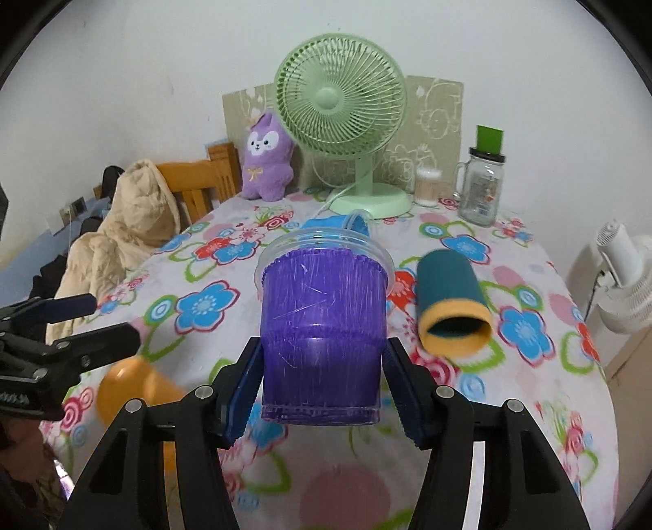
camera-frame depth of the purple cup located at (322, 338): 9.2 cm
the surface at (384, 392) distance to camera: 18.1 cm
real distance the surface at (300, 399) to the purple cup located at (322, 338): 2.5 cm
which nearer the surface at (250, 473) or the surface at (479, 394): the surface at (250, 473)
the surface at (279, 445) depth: 15.1 cm
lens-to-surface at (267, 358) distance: 10.1 cm
